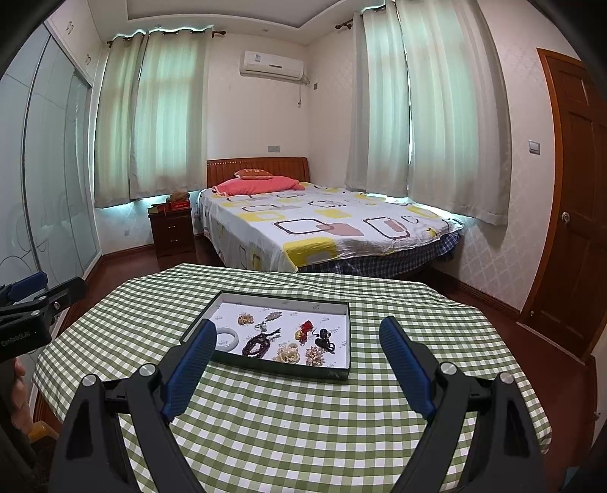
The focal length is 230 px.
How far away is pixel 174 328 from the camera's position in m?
0.488

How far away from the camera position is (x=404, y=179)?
178.0 centimetres

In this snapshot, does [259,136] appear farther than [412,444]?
Yes

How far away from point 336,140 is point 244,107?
123.0 cm

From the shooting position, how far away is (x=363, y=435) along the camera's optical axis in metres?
0.261

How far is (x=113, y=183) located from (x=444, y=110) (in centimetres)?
314.5

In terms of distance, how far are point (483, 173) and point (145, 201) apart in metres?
3.156

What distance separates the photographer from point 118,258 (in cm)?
217.3

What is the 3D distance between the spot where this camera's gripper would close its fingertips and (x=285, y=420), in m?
0.268

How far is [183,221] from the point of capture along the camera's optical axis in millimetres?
2170

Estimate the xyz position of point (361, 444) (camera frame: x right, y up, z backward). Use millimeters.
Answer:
(94, -265, -248)

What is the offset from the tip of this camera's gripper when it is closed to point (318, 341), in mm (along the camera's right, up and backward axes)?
(47, -132, -334)

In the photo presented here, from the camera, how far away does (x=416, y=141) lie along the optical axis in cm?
152.7

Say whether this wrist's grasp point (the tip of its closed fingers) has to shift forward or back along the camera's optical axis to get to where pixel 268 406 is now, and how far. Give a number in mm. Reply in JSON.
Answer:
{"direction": "forward", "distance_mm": 191}

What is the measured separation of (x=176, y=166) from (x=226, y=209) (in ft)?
4.308

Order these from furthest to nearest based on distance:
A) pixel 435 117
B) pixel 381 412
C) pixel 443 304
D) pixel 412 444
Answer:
pixel 435 117 → pixel 443 304 → pixel 381 412 → pixel 412 444

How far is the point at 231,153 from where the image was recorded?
8.370ft

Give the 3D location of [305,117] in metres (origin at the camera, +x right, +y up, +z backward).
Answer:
(0.136, 2.004, -2.814)

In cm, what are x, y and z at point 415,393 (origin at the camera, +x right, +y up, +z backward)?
(4.5, -5.0, -6.9)

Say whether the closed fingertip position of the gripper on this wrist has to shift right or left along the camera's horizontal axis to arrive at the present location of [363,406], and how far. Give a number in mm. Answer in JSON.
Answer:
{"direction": "right", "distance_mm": 109}

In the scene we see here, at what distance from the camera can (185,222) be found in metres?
2.186

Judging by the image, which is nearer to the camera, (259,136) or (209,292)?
(209,292)

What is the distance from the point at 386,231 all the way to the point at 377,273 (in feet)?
0.750

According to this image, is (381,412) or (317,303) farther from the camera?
(317,303)

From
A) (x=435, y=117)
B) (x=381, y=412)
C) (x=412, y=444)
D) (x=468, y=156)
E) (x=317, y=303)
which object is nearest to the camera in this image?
(x=412, y=444)

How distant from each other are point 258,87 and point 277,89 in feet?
0.925

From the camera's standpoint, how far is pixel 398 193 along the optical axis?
1.836m
